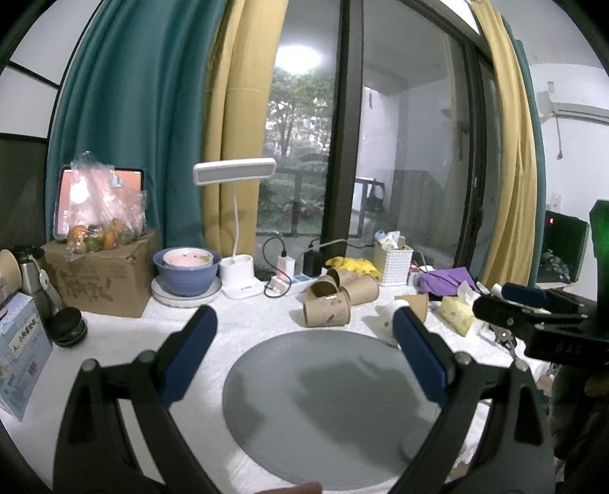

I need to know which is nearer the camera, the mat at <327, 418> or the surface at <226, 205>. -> mat at <327, 418>
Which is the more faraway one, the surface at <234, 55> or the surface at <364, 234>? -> surface at <364, 234>
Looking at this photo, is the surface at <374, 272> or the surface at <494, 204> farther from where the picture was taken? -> surface at <494, 204>
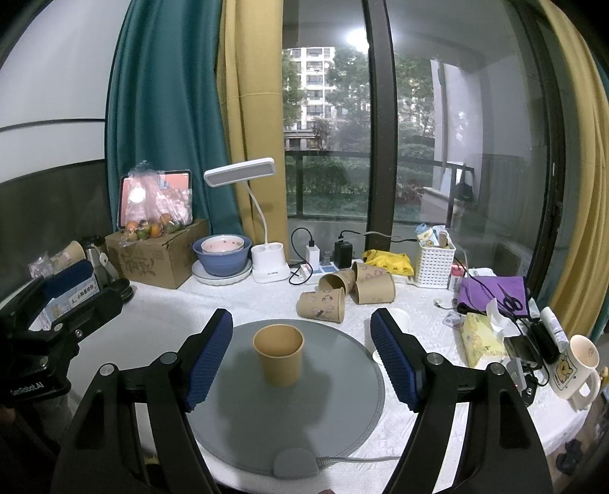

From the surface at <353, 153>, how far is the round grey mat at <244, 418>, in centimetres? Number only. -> 72.2
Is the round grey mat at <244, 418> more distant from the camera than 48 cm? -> no
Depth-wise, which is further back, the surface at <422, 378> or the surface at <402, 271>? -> surface at <402, 271>
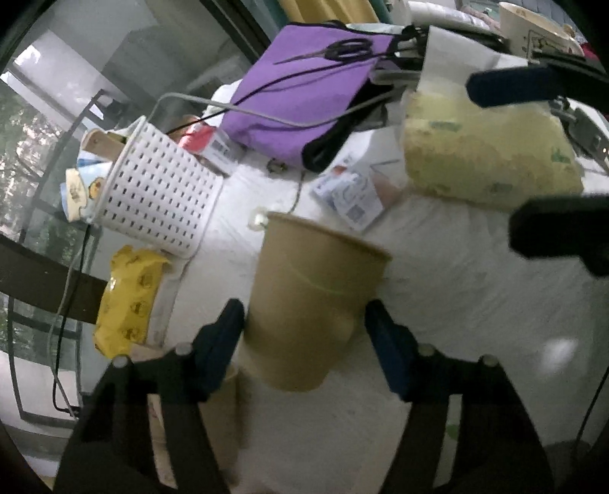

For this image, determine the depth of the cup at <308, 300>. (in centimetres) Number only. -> 9.0
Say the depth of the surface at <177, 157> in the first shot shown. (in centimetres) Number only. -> 45.8
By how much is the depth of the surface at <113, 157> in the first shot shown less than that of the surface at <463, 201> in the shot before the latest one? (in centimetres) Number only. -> 26.0
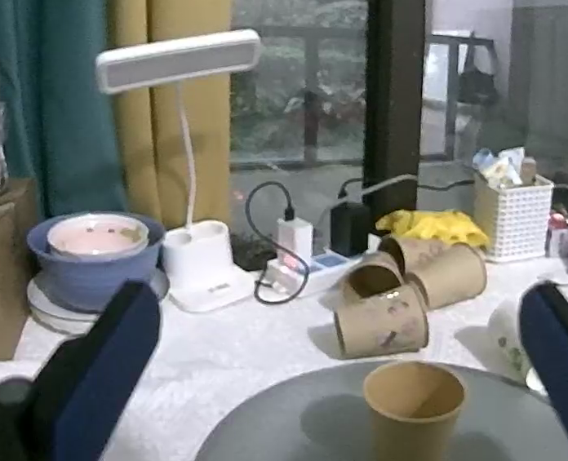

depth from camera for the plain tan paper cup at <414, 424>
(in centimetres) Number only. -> 29.1
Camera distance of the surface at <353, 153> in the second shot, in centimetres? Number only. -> 68.1
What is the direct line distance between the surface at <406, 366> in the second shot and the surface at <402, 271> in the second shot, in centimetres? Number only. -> 55.8
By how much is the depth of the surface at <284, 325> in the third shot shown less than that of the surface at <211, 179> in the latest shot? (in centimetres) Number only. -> 53.7
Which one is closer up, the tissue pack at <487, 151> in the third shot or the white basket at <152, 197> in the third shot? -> tissue pack
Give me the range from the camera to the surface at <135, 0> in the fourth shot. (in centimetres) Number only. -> 50.1
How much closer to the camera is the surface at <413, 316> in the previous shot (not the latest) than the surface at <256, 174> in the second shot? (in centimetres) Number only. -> 34.9
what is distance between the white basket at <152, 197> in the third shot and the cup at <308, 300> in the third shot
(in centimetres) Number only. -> 16.1
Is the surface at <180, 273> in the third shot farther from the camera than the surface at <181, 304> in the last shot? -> no
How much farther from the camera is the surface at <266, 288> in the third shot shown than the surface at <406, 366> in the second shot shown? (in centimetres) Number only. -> 2.8
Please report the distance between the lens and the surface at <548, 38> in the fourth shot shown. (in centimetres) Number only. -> 84.3
